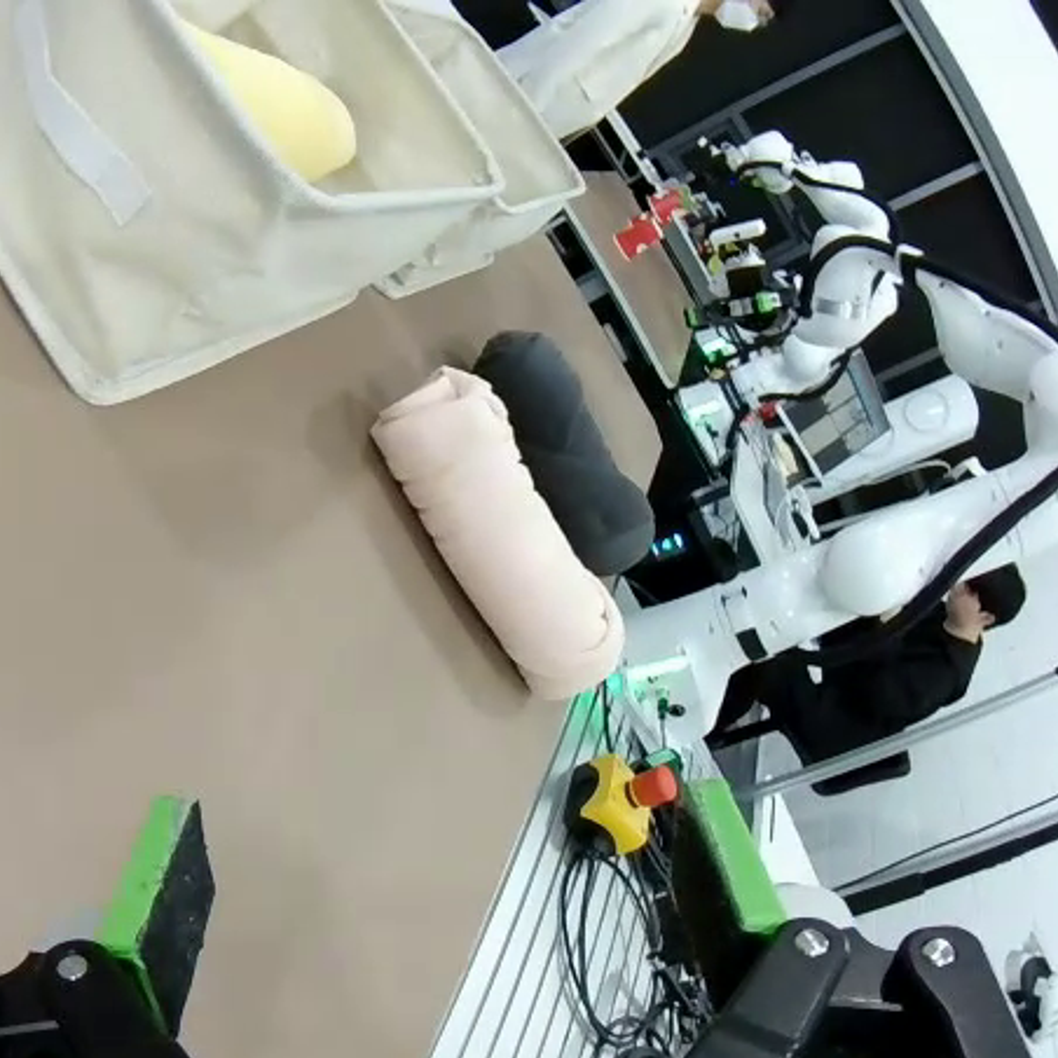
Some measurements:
how long is the cream towel actually, not in the image
[metres] Round it.
0.21 m

Check whether the width of the cream towel is under 0.1 m. True or false?
True

Which object lies further away from the lens, the cream towel or the red emergency button?
The red emergency button

